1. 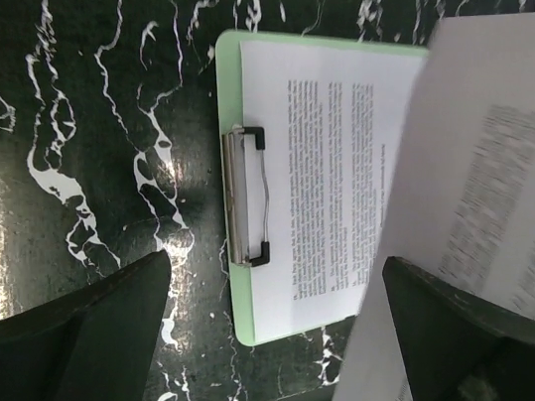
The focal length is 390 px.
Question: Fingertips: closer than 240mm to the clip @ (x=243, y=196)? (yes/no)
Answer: yes

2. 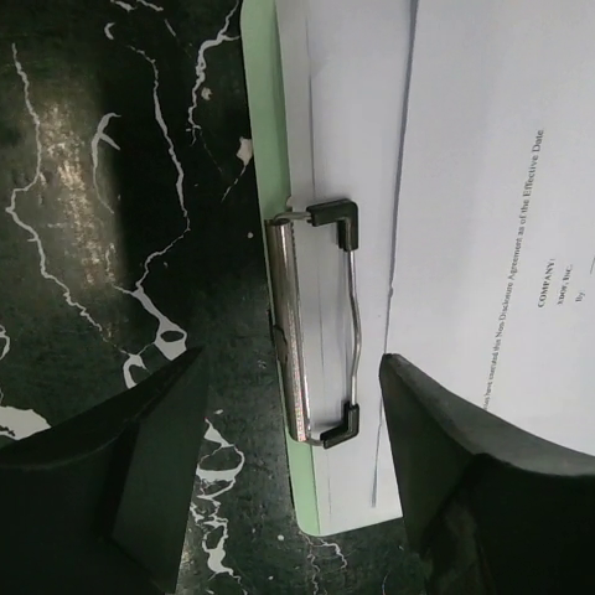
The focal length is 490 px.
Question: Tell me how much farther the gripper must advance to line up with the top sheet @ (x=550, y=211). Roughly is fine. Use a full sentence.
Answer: The approach depth from the fingertips to the top sheet @ (x=550, y=211) is about 53mm.

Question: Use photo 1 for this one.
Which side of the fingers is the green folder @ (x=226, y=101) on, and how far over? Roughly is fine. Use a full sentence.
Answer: Compared with the fingertips, the green folder @ (x=226, y=101) sits off to the side by 37mm to the left.

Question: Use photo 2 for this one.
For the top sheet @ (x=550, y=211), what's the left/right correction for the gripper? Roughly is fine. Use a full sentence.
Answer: I need to move sideways to line up with the top sheet @ (x=550, y=211), and the move is 89mm to the right.

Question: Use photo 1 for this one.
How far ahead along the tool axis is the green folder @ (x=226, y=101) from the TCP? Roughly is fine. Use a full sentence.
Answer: Along the gripper's pointing direction, the green folder @ (x=226, y=101) lies ahead of the fingertips by 138mm.

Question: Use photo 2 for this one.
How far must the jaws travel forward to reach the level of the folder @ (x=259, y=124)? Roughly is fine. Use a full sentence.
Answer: The remaining forward travel before the fingers are even with the folder @ (x=259, y=124) is 45mm.

